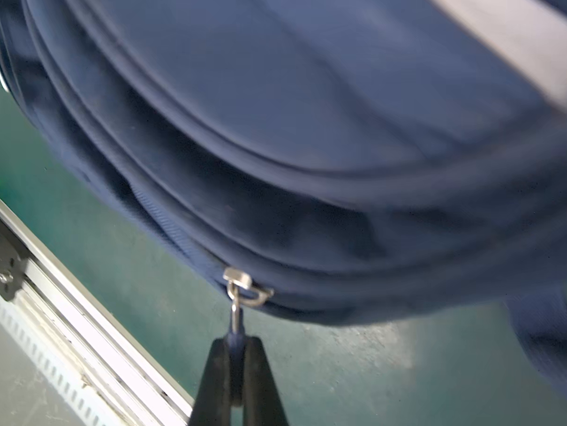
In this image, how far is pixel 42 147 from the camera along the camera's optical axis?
0.849 feet

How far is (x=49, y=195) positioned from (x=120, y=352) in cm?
15.5

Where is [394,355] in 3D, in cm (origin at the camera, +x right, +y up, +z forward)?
(6.2, -7.7, 20.8)

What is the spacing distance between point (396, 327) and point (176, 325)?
0.537 feet

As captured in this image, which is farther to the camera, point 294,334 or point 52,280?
point 52,280

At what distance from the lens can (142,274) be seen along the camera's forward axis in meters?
0.257

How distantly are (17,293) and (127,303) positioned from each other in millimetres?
164

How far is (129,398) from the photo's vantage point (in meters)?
0.295

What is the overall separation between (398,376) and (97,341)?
0.855ft

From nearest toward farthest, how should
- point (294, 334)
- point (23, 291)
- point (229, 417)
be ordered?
point (229, 417) → point (294, 334) → point (23, 291)

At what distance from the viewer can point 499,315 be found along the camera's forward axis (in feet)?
0.610

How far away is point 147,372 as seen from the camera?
28.1 cm

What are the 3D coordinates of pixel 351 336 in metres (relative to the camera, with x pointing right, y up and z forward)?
(0.040, -0.070, 0.213)

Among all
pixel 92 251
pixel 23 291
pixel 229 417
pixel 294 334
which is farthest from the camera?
pixel 23 291

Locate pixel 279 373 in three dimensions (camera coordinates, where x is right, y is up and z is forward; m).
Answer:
(-0.005, -0.104, 0.237)

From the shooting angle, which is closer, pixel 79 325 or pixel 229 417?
pixel 229 417

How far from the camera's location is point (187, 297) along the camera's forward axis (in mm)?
247

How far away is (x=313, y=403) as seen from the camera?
23.4cm

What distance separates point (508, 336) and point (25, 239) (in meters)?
0.393

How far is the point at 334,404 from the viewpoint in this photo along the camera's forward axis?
0.229m

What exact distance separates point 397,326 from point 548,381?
67 mm

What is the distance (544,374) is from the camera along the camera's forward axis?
0.608 ft

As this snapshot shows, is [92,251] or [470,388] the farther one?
[92,251]
